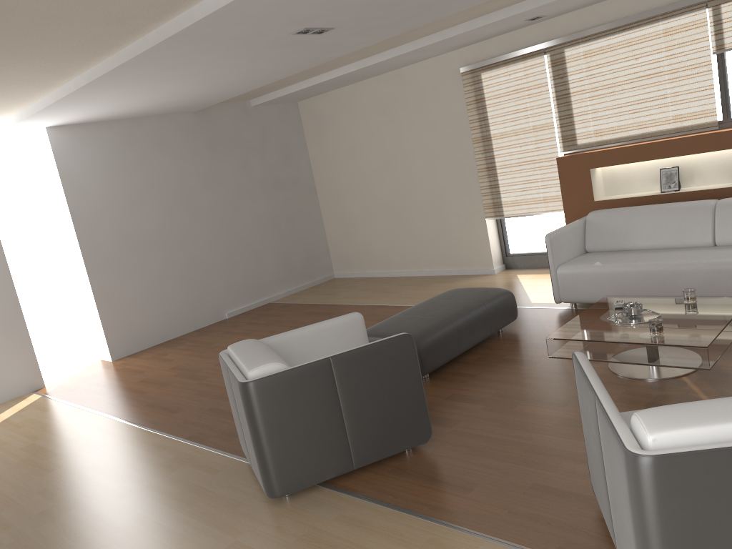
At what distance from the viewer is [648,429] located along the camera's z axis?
1731 millimetres

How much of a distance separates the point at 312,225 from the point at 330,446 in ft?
19.6

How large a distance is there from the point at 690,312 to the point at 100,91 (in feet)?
15.1

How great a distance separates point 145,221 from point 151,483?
4098 mm

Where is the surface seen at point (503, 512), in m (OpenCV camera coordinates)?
(0.58, 1.01, 2.68)

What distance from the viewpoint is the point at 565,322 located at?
5.02 meters

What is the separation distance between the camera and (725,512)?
1659 millimetres

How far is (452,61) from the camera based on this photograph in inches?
272

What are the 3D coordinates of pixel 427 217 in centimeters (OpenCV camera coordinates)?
(75, -69, 773)

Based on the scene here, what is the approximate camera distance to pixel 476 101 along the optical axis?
683cm

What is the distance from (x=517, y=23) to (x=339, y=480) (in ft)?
15.1

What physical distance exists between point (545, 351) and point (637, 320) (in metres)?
0.80

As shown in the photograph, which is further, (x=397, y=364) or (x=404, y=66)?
(x=404, y=66)

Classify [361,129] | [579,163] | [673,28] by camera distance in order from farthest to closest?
[361,129], [579,163], [673,28]

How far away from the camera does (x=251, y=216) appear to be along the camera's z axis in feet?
26.7

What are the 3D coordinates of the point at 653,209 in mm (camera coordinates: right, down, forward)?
(2400, -546, 5287)

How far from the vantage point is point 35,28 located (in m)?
3.42

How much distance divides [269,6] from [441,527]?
114 inches

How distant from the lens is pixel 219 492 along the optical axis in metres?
3.38

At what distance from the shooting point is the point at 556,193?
6.49 m

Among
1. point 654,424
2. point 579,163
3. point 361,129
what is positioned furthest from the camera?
point 361,129

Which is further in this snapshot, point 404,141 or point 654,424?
point 404,141

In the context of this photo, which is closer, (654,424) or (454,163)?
(654,424)
